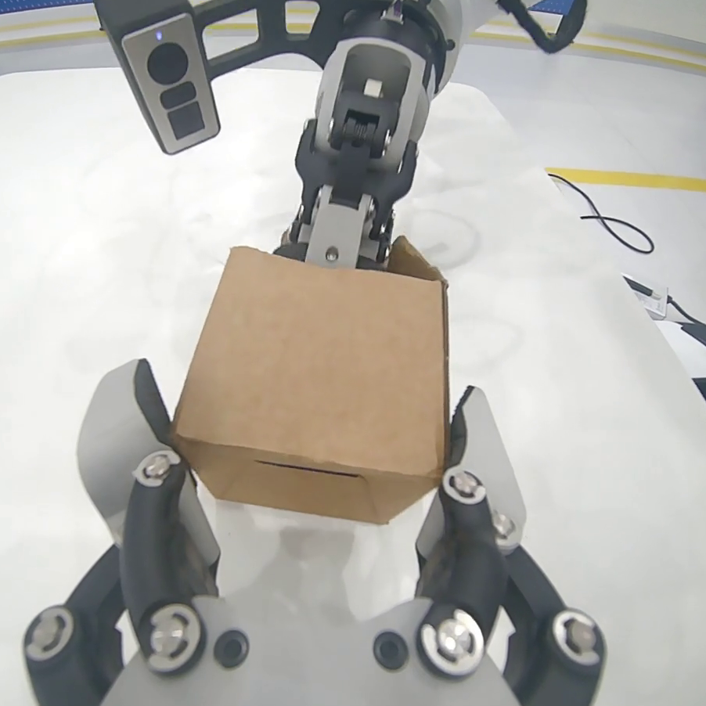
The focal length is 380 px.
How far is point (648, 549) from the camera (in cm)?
17.6
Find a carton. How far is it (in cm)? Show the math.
Position in the image: (322, 358)
Endpoints: (186, 379), (447, 391)
Size in pixels = √((447 − 186)² + (391 − 379)²) = 261 px
Real size ≈ 8.0 cm
Depth = focal length × real size ÷ size in pixels = 380 × 8.0 ÷ 261 = 11.6 cm
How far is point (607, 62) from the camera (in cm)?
220.3
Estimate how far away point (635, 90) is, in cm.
198.5
